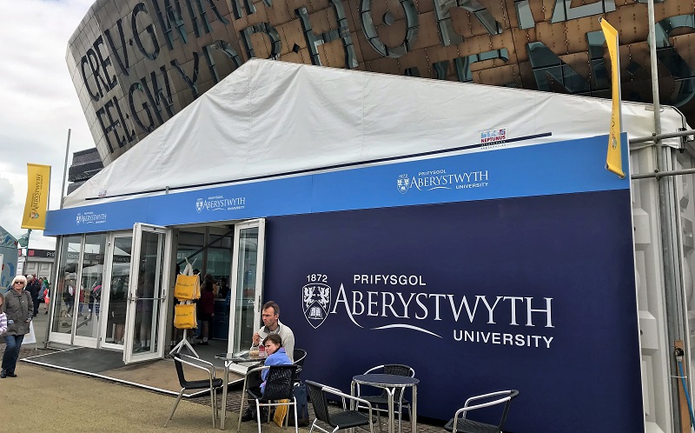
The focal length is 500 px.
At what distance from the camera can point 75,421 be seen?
5.06m

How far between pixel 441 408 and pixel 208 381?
2.45 meters

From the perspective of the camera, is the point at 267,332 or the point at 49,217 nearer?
the point at 267,332

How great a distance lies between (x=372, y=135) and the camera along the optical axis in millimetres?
6414

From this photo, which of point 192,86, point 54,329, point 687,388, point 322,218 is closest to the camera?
point 687,388

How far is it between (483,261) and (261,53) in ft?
22.2

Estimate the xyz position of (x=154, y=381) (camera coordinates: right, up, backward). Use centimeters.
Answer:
(-268, -229, -700)

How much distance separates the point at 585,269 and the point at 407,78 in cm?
307

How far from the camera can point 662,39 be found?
20.4ft

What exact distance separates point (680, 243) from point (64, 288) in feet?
34.4

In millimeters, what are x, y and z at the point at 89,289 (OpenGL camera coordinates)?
(-4970, -1400, -9727)

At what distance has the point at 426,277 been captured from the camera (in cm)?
548

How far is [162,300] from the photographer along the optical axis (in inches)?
339

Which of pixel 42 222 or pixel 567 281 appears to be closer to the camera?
pixel 567 281

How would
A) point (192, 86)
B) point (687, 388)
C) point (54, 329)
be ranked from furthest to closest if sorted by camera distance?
point (192, 86) > point (54, 329) > point (687, 388)

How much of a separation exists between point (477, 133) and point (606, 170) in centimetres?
148

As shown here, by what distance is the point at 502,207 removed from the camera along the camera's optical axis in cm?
511

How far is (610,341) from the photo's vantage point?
4375 mm

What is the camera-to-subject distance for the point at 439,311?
534 cm

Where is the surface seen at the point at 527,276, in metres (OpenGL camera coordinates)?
(1.74, -0.58, -4.87)

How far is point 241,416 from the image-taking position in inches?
195

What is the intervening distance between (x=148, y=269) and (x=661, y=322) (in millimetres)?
7347
